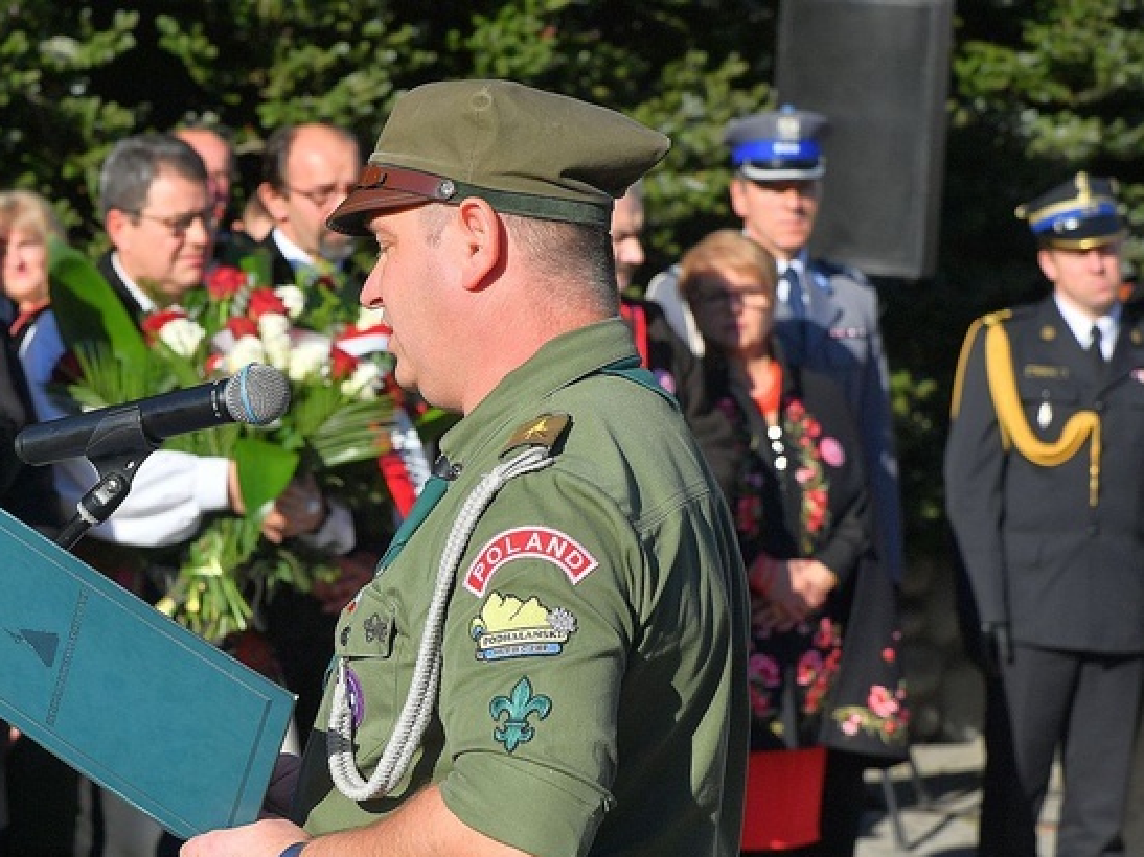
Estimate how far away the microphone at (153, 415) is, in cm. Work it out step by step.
Edges: (21, 459), (289, 385)
Physical size across the view ≈ 32.6 cm
Apparent size = √((289 − 21)² + (459 − 385)²) = 278 px
Focal length ≈ 2320 px
Distance from the camera = focal length × physical size / apparent size = 2320 × 32.6 / 278 = 272.1 cm
